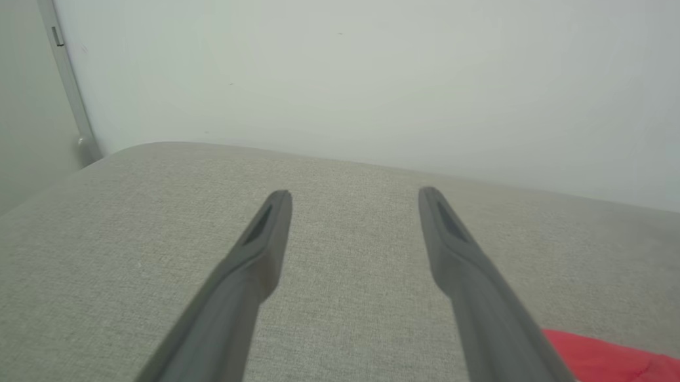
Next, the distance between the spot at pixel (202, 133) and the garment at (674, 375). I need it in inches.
30.9
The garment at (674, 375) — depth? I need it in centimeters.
18.9
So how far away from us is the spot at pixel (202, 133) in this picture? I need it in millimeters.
719
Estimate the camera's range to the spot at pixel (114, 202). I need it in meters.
0.362
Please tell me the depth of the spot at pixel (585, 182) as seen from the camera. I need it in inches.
24.2
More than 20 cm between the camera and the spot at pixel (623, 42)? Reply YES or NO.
YES
